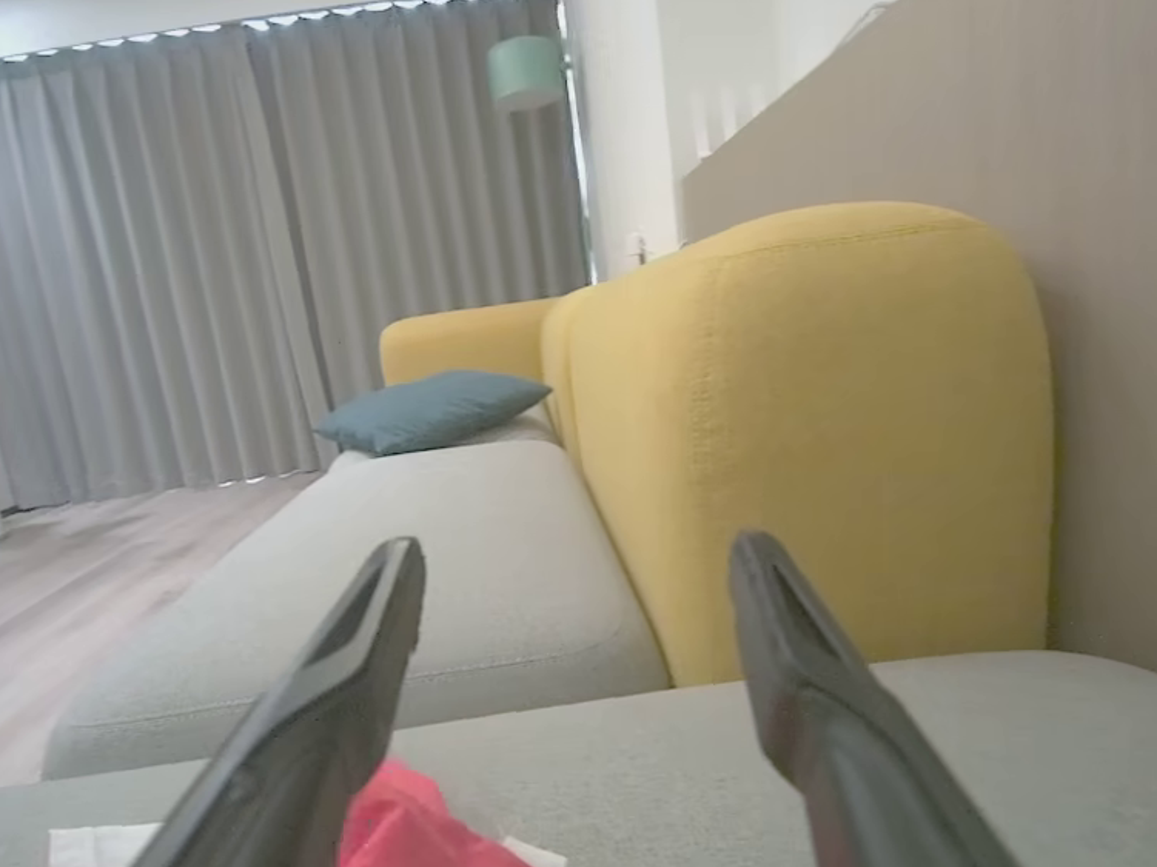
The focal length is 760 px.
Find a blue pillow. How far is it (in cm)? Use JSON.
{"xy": [418, 416], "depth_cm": 175.1}
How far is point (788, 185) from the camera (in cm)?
114.5
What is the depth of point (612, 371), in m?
0.900
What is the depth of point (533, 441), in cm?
182.6
